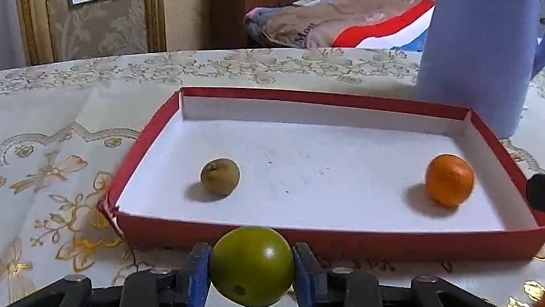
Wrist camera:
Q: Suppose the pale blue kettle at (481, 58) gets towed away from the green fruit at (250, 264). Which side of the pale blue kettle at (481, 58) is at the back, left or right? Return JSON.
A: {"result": "left"}
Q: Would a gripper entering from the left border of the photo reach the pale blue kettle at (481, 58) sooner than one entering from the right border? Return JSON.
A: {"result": "no"}
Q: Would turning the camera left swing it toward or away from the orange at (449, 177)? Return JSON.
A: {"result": "away from"}
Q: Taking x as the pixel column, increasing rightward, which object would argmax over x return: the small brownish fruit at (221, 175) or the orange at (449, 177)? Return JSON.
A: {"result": "the orange"}
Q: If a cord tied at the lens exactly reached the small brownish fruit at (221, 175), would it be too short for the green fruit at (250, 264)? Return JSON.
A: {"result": "no"}
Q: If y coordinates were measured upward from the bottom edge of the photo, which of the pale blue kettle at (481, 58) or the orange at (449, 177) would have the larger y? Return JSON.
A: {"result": "the pale blue kettle"}
